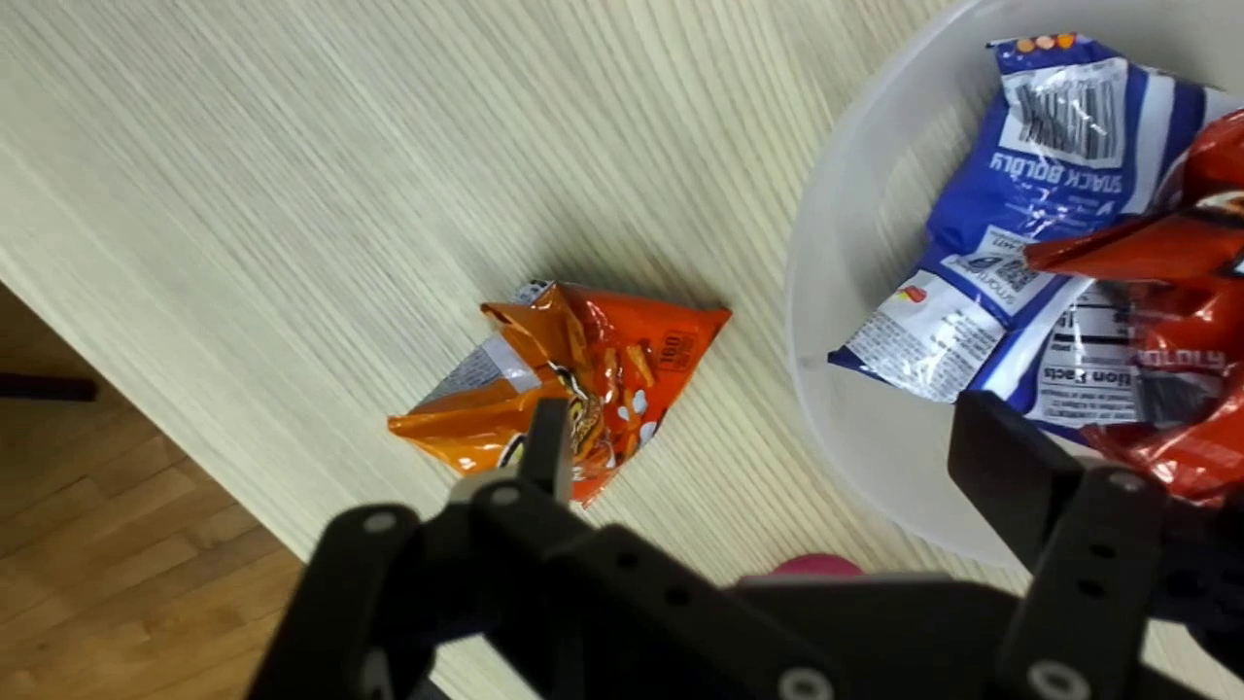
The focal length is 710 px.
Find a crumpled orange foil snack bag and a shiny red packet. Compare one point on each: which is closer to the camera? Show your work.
Crumpled orange foil snack bag: at (622, 389), depth ≈ 26.6 cm
Shiny red packet: at (1200, 326), depth ≈ 22.0 cm
Compare the depths: 22.0 < 26.6
Closer: shiny red packet
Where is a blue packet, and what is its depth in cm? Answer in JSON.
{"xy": [1030, 219], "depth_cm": 23.9}
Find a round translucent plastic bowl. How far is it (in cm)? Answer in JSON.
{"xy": [839, 262], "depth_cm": 28.9}
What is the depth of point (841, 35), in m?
0.259
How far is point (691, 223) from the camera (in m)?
0.289
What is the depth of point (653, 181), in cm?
28.3
